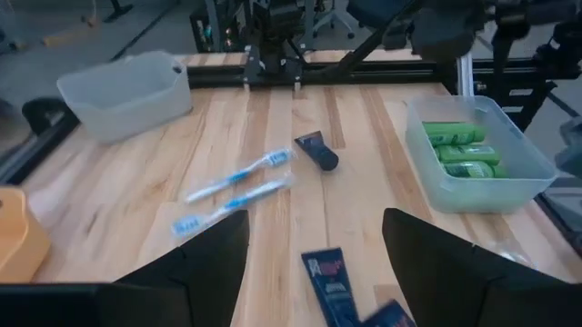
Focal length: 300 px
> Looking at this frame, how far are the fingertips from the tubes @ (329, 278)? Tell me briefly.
Measured at the fingertips, my distance to the tubes @ (329, 278) is 213 millimetres.
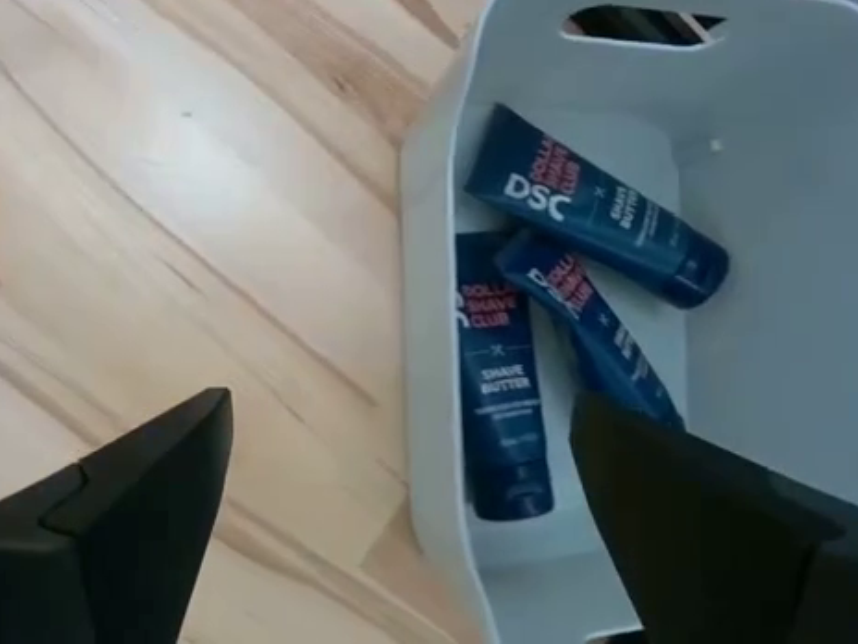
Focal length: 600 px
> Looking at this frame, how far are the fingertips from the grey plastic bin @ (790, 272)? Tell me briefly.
Measured at the fingertips, my distance to the grey plastic bin @ (790, 272) is 178 millimetres.
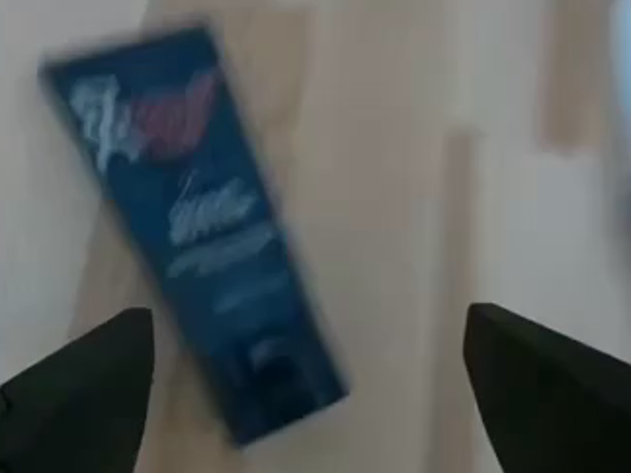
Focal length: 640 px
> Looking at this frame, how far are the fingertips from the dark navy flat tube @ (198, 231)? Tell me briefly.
Measured at the fingertips, my distance to the dark navy flat tube @ (198, 231) is 47 millimetres.
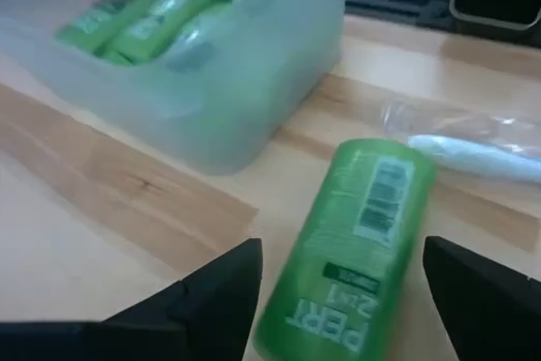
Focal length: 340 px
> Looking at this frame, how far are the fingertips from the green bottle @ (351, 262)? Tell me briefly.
Measured at the fingertips, my distance to the green bottle @ (351, 262) is 14 millimetres.
